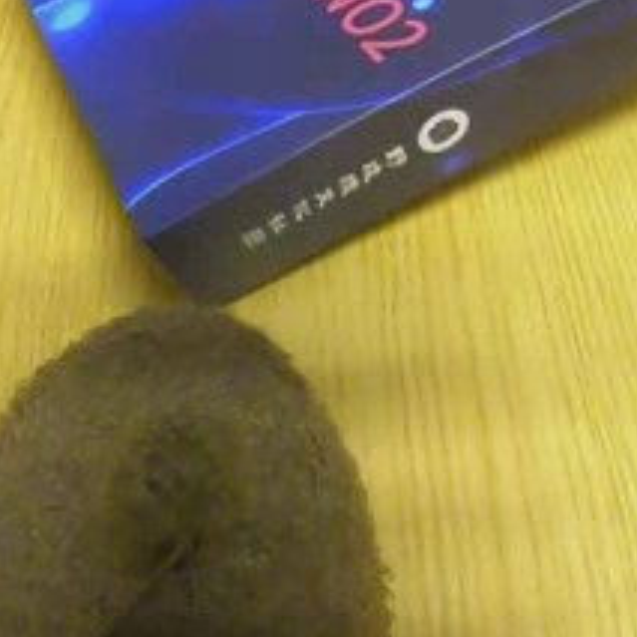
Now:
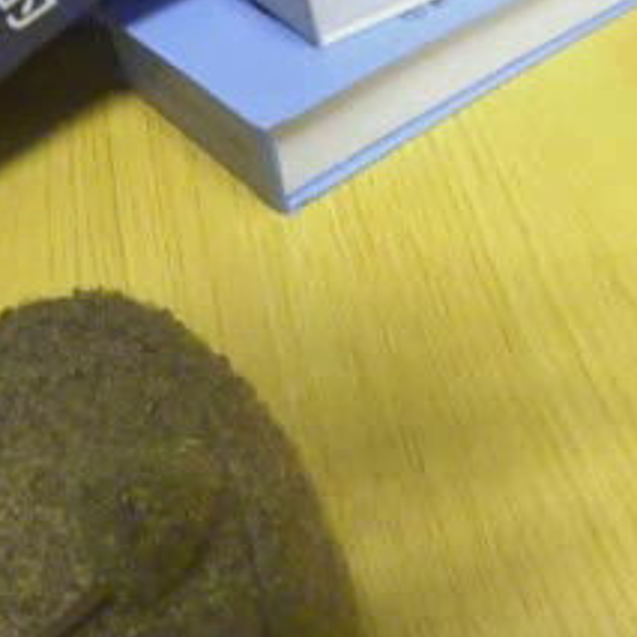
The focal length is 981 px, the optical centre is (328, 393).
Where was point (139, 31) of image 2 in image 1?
out of view
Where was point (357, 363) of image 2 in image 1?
out of view
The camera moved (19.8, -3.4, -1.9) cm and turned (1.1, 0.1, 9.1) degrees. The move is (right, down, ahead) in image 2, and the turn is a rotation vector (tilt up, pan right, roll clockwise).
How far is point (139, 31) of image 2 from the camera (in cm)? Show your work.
Match in image 1: out of view, so can't triangulate
Depth: about 27.5 cm
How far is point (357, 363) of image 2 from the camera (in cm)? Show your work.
Match in image 1: out of view, so can't triangulate
Depth: about 23.8 cm
